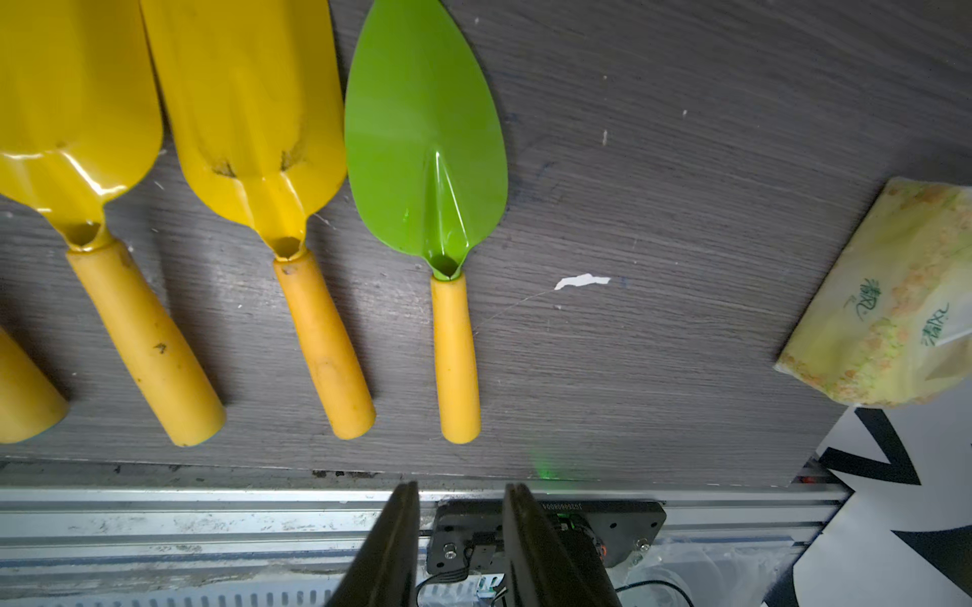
Tell me the along-axis distance from the gripper's tips to the wooden handle near (170, 378). (in centimetres) Reply in plain English.

Looks like 6.1 cm.

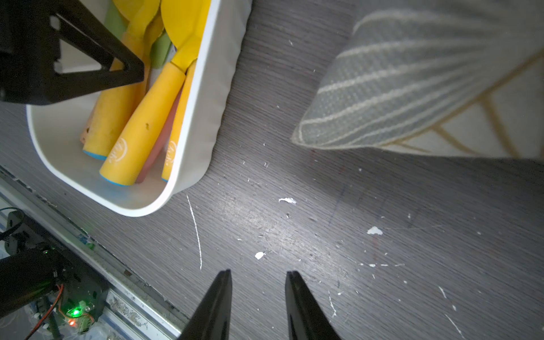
Tell me the along-axis distance from the gripper's tips to the storage box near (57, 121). (in centimetres) Reply in plain English.

Looks like 12.0 cm.

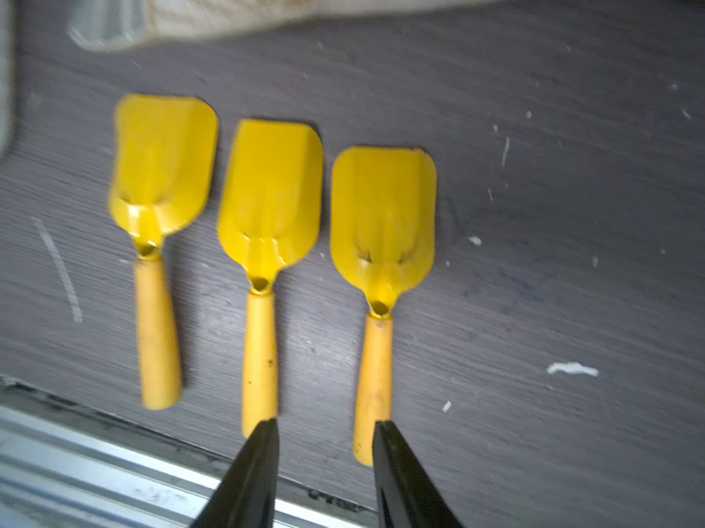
Tell me the along-axis distance from the gripper's tips to the wooden handle near (374, 378). (in centimetres) Reply in plain English.

Looks like 7.4 cm.

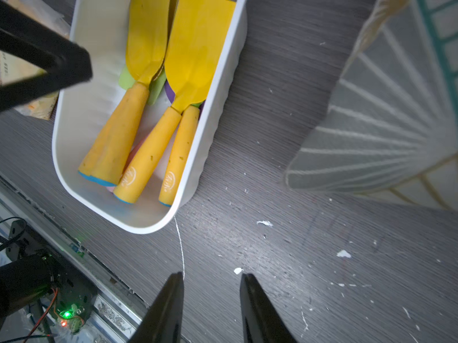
Tell me the along-axis distance from the gripper's tips to the yellow shovel near (203, 17). (in centimetres) Reply in plain English.

Looks like 15.5 cm.

